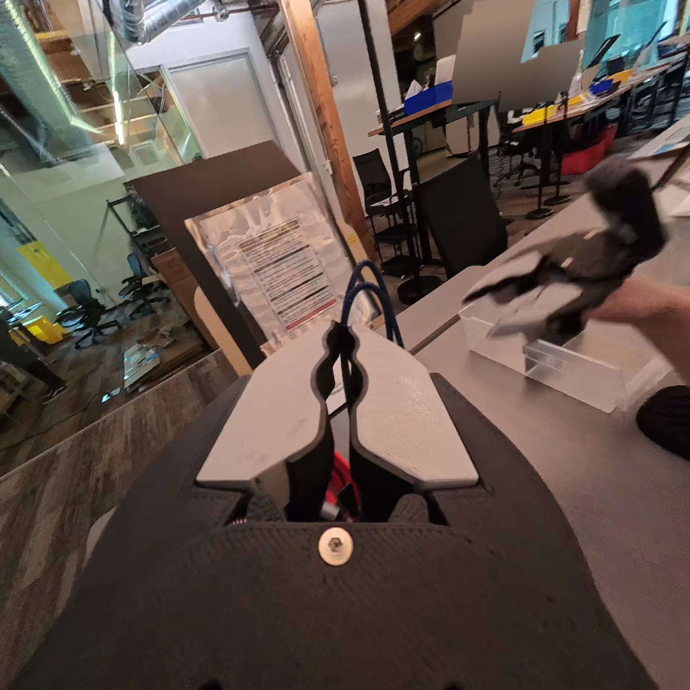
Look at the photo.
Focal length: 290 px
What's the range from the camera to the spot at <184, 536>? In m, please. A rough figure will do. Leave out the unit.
0.05
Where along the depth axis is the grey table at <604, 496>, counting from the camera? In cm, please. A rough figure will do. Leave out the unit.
36
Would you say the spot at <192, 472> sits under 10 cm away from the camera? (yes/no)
Yes
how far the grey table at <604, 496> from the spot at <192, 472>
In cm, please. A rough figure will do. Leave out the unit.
50
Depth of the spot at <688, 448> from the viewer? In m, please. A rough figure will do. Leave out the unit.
0.37
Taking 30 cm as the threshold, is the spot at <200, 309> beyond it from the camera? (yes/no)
Yes
